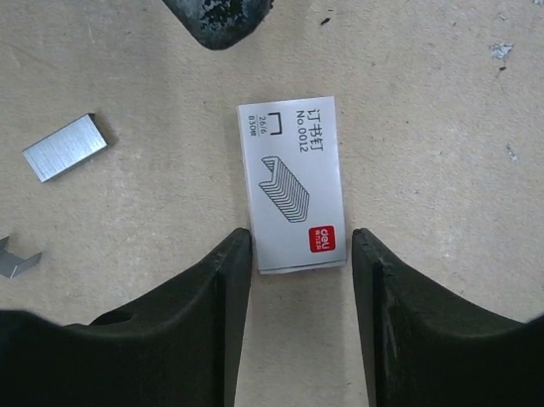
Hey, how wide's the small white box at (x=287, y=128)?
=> around 3.0 cm
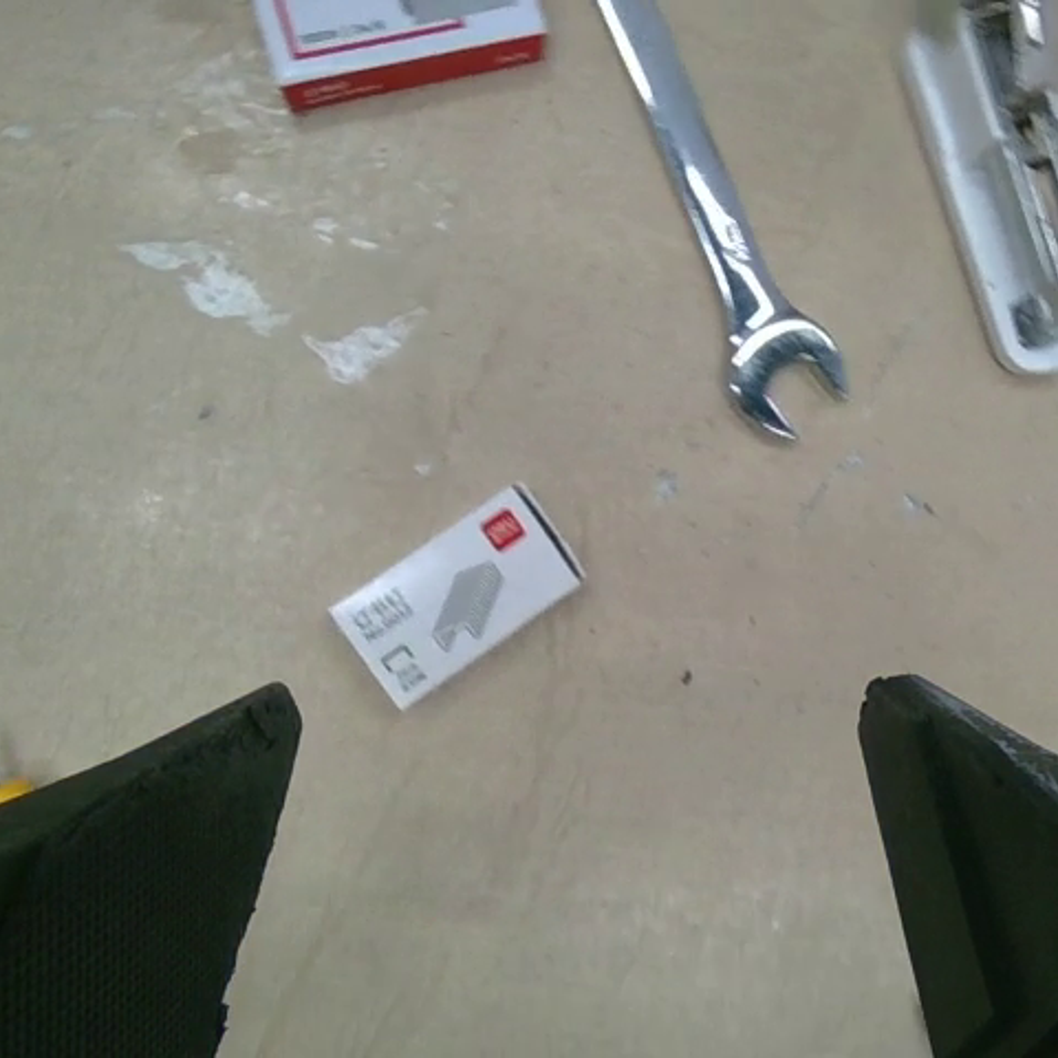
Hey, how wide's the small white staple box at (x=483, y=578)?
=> around 3.0 cm
